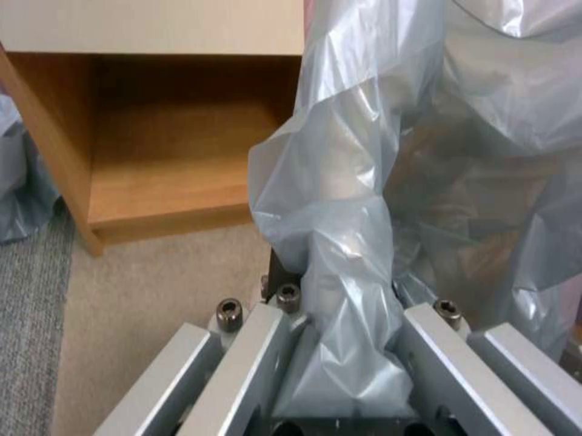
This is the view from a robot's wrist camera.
From where the picture was taken, the surface at x=31, y=358 is about 40 centimeters away.
The surface at x=197, y=168 lies at roughly 52 centimeters from the camera.
Relative to the camera, the surface at x=62, y=175 sits at a depth of 37 centimeters.
The camera is separated from the surface at x=154, y=303 by 47 centimeters.
A string stretched from the surface at x=154, y=303 to the surface at x=66, y=274 would measure 14 centimeters.
Measured from the camera, the surface at x=128, y=258 is 49 centimeters away.
